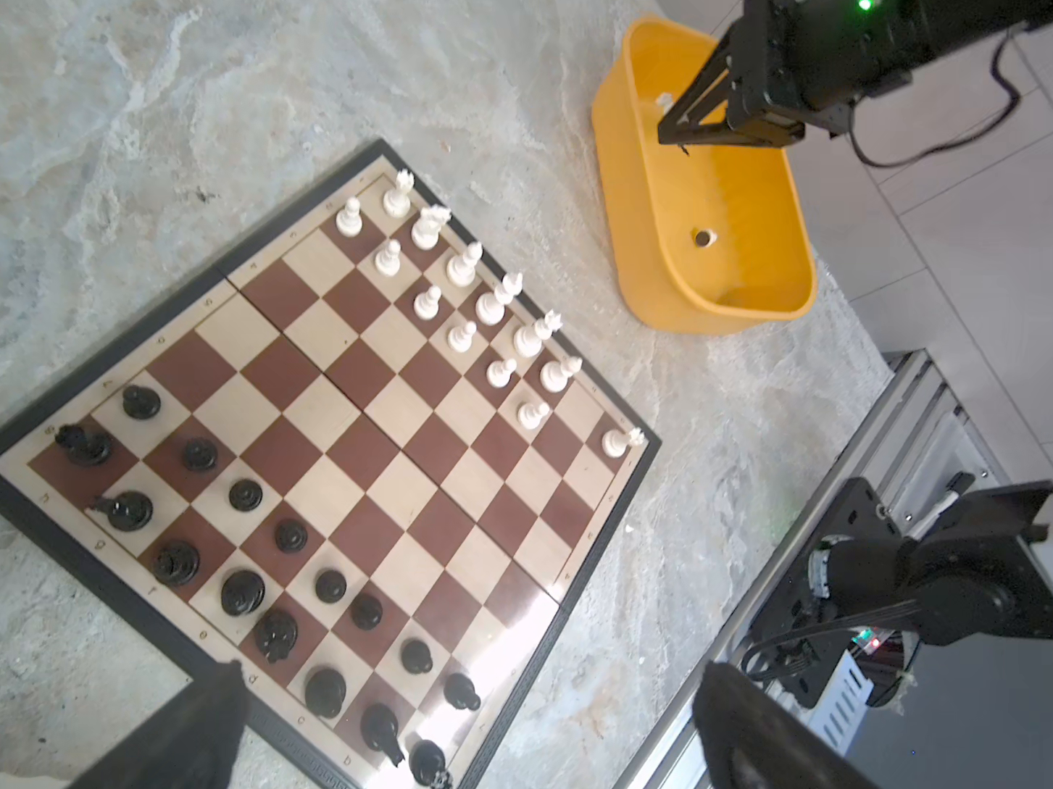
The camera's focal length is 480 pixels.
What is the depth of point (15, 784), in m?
0.212
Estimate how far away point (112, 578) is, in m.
0.229
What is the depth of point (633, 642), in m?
0.340
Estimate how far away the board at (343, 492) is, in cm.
26.4
